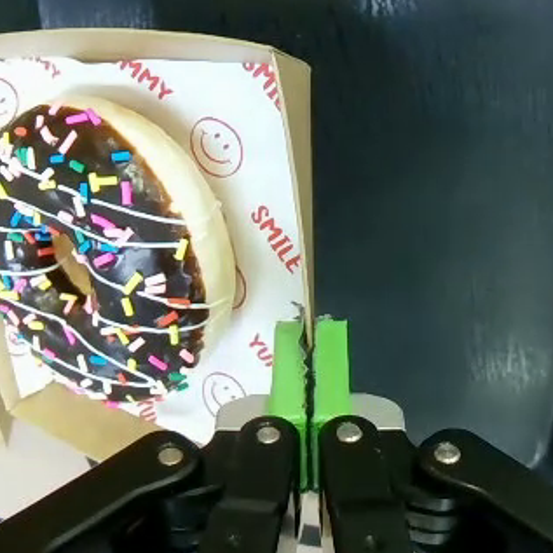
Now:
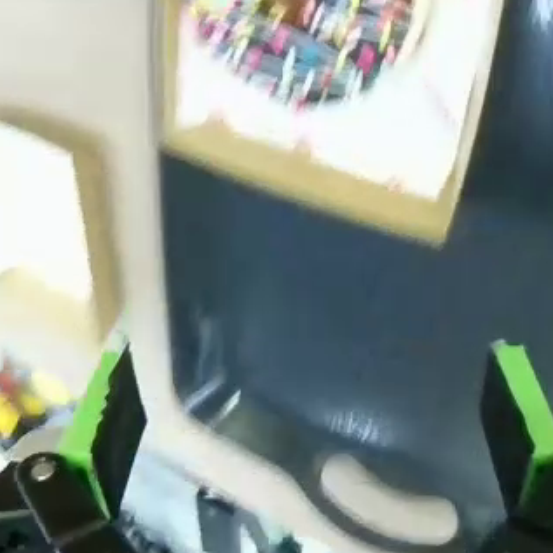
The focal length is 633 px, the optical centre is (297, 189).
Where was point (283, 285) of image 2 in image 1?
hidden
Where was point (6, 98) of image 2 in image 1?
out of view
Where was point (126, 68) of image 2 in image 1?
out of view
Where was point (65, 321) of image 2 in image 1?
out of view
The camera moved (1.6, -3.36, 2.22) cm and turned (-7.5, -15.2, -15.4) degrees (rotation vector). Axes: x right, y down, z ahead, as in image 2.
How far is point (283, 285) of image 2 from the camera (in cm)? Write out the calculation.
In image 1: hidden, so can't triangulate
Depth ≈ 31.8 cm
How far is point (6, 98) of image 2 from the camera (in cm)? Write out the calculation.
In image 1: out of view, so can't triangulate
Depth ≈ 39.1 cm
